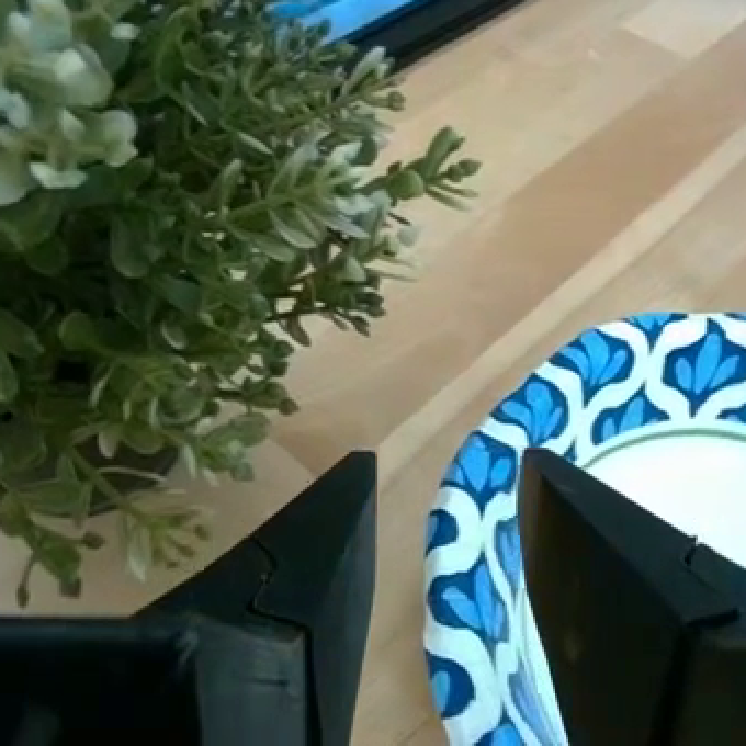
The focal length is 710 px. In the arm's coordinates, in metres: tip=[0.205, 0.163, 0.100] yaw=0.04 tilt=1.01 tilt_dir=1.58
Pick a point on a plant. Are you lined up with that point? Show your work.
Plant: at (112, 134)
Going straight down, the gripper lands at: (406, 671)
Offset right in the picture ≈ -0.043 m
Offset up in the picture ≈ 0.017 m
Picture right, in the arm's axes = (cos(yaw), sin(yaw)) = (cos(0.04), sin(0.04)) = (0.999, 0.040)
Picture up, in the arm's axes = (-sin(yaw), cos(yaw)) = (-0.040, 0.999)
Move = offset right · picture right + offset up · picture up = -0.043 · (0.999, 0.040) + 0.017 · (-0.040, 0.999) = (-0.044, 0.015) m
New position = tip + move = (0.205, 0.163) + (-0.044, 0.015) = (0.161, 0.178) m
Length of the move = √((-0.044)² + 0.015²) = 0.046 m
Lined up (within 0.02 m)? 0.046 ≥ 0.02, so no
